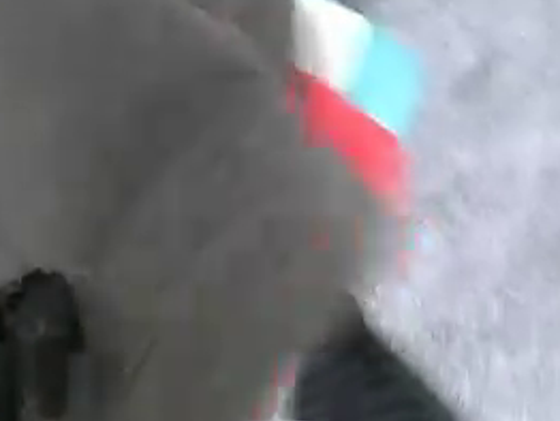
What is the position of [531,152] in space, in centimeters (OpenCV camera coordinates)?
(5.7, -1.4, 23.4)

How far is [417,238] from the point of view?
0.236m

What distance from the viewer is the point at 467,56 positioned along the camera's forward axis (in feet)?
0.734

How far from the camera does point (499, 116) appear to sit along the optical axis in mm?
230

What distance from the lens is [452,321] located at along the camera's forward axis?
0.244 metres

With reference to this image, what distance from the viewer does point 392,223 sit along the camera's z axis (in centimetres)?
23.4

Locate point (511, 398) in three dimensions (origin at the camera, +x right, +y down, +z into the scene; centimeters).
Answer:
(5.6, 4.6, 25.3)

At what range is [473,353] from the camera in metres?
0.248

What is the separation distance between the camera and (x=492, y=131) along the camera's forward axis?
231 mm

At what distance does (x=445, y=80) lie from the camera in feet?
0.737

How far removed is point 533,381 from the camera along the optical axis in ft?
0.829
